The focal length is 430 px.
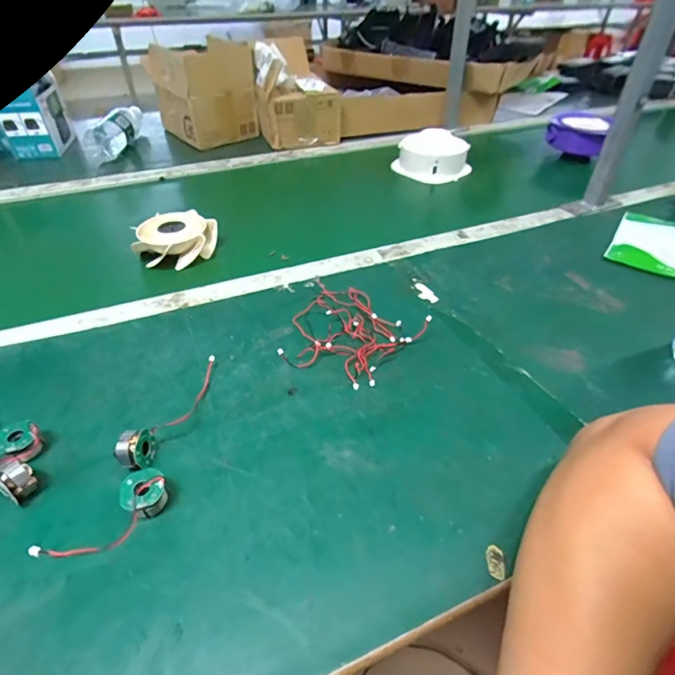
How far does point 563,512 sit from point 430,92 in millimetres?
1020

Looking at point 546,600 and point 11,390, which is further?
point 11,390

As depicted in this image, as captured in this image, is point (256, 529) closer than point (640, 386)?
Yes

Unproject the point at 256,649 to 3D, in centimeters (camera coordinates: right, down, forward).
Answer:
(-5.0, 19.2, 26.6)

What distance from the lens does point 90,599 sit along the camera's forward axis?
28.8cm

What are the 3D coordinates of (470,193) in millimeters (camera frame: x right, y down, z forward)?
(325, -352, 1062)

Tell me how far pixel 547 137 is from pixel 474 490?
89.9 centimetres

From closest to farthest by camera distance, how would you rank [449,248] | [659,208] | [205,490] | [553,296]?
[205,490] → [553,296] → [449,248] → [659,208]

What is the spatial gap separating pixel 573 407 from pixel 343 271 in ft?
1.059

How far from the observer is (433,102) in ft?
3.430

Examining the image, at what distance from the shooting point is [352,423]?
395 mm

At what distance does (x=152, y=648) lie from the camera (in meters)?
0.267

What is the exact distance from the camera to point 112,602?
287mm

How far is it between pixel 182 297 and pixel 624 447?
47.0 centimetres

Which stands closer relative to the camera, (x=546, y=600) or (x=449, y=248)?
(x=546, y=600)

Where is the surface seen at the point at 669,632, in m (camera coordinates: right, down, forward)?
(0.165, 0.147, 0.216)

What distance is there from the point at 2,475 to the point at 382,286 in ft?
1.376

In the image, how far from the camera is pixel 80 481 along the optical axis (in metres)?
0.356

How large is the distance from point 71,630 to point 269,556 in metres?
0.129

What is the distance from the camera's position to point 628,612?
0.726 feet

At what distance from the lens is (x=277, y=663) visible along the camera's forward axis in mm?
261

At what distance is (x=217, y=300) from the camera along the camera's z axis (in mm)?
534

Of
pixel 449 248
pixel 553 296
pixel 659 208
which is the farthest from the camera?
pixel 659 208
